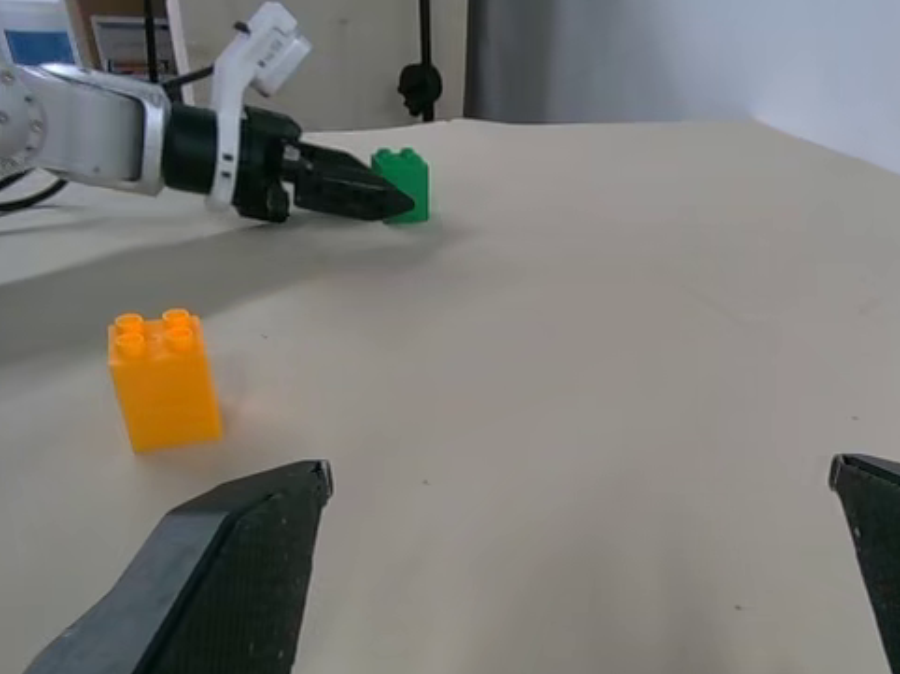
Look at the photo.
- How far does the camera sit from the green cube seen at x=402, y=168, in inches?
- 18.5 inches
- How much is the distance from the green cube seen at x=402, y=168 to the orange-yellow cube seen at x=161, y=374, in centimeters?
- 26.0 centimeters
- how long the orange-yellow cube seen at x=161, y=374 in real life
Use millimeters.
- 46 millimeters
